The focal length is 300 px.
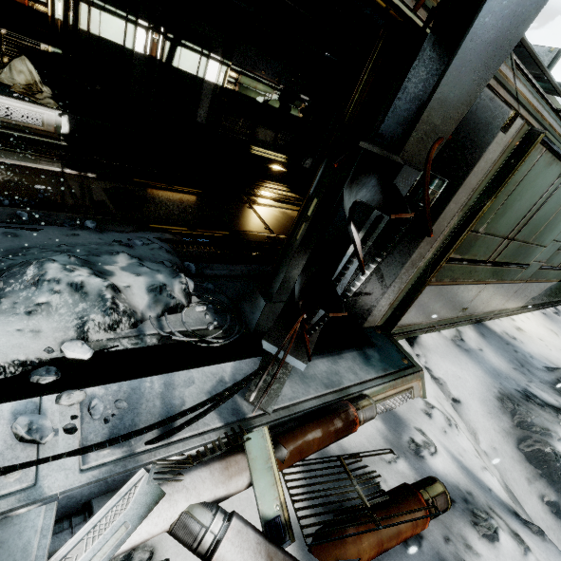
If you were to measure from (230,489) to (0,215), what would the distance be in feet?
13.5

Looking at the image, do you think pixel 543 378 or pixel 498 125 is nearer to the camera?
pixel 498 125

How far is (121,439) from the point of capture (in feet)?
6.22

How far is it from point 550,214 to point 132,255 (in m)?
5.46

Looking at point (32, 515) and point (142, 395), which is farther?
point (142, 395)

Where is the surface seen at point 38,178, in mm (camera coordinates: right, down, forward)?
(-3727, -1573, 4729)

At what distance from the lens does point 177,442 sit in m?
2.05

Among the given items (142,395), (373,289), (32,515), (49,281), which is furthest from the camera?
(373,289)

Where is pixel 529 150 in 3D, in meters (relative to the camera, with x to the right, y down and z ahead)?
(2.41, -1.26, 2.85)

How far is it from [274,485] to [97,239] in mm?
3525

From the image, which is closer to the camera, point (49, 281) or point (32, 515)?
point (32, 515)

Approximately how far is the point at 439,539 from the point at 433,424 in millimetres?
1198

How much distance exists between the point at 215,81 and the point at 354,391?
9.19 meters

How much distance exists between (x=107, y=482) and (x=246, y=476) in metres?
0.82

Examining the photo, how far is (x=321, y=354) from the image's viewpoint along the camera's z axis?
128 inches

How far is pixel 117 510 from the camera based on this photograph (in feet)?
5.35

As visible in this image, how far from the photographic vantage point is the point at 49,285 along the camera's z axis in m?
2.40

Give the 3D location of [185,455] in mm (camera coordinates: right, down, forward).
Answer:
(-610, 1126, 2010)

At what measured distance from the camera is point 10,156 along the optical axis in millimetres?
4870

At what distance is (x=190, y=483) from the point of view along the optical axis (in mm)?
1871

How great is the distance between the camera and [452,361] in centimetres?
461

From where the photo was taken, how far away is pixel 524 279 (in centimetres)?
562

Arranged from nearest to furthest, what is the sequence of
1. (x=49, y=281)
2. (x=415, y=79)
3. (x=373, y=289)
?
(x=415, y=79) < (x=49, y=281) < (x=373, y=289)
